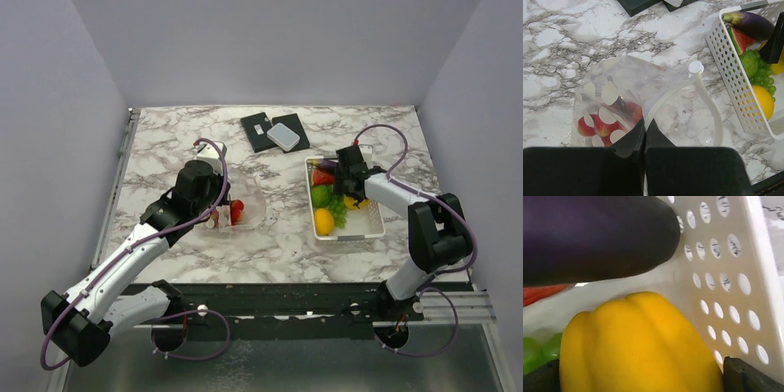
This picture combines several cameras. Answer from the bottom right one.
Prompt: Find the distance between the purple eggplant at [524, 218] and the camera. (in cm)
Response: about 10 centimetres

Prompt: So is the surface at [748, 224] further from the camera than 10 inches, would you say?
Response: no

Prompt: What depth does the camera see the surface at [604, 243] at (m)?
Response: about 0.12 metres

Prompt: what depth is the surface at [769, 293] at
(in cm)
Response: about 10 centimetres

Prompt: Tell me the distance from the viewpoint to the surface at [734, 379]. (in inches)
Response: about 5 inches

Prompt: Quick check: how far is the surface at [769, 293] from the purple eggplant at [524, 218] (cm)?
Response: about 8 centimetres

